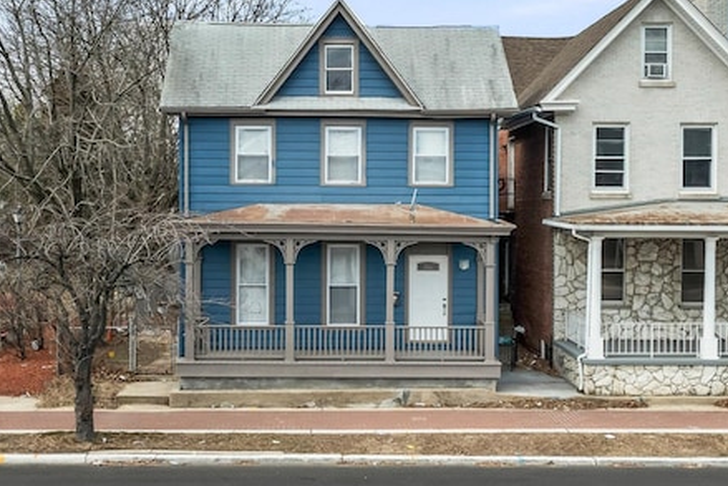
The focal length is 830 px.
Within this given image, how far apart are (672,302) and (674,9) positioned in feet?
23.0

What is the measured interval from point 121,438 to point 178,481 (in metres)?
2.45

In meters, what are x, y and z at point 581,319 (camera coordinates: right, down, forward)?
(5.05, 1.77, 19.59)

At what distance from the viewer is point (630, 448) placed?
1426 centimetres

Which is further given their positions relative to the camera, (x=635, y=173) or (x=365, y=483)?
(x=635, y=173)

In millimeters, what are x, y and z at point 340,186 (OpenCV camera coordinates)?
(-541, -1313, 19307)

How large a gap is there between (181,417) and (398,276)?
6.05 metres

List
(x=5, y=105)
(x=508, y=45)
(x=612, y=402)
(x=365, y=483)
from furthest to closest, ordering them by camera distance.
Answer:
(x=508, y=45) > (x=5, y=105) > (x=612, y=402) > (x=365, y=483)

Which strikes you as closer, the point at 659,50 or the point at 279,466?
the point at 279,466

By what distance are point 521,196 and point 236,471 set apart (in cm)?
1349

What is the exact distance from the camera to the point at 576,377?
60.9 feet

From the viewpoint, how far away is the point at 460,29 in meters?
21.1

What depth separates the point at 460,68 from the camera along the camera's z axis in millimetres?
20028

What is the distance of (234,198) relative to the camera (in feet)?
62.8

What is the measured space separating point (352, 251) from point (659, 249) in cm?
745

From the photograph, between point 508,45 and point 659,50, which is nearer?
point 659,50

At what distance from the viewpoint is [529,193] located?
74.9 ft

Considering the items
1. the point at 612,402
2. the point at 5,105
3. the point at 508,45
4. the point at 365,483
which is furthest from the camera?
the point at 508,45

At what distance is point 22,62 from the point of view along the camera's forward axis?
2208 cm

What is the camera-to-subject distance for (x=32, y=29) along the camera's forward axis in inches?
855

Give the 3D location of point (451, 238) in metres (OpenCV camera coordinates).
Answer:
(1.88, -0.11, 17.91)

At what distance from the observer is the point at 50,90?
22388 mm

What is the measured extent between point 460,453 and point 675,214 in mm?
8455
